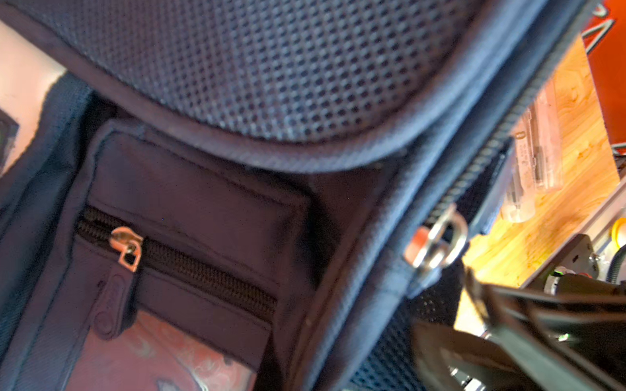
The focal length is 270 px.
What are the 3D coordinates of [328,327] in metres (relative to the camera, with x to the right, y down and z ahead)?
(0.004, 0.030, 0.067)

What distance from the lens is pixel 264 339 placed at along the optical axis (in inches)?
4.61

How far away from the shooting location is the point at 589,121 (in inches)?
17.43

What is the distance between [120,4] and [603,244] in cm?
64.2

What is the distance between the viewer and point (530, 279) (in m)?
0.390

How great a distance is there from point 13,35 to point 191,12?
0.079 metres

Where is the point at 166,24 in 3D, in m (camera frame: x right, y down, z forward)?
(-0.038, -0.042, 0.065)

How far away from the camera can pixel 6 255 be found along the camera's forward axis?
0.321 ft

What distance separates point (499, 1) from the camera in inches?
1.91

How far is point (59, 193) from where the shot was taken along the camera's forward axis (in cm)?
10.4

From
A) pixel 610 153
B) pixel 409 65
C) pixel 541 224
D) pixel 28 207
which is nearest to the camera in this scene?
pixel 409 65

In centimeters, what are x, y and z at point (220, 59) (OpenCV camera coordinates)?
(-2.2, -3.0, 6.0)

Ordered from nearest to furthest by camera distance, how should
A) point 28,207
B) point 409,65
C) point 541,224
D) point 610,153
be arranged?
point 409,65
point 28,207
point 541,224
point 610,153

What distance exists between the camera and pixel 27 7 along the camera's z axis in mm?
77

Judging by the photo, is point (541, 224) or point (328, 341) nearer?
point (328, 341)

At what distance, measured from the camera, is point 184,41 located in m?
0.063

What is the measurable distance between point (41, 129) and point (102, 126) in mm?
21

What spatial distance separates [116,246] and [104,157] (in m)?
0.035

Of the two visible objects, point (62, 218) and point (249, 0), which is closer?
point (249, 0)

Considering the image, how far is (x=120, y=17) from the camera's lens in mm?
68

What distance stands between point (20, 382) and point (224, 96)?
148 millimetres

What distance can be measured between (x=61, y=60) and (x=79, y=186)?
49 millimetres

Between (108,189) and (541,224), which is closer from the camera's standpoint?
(108,189)
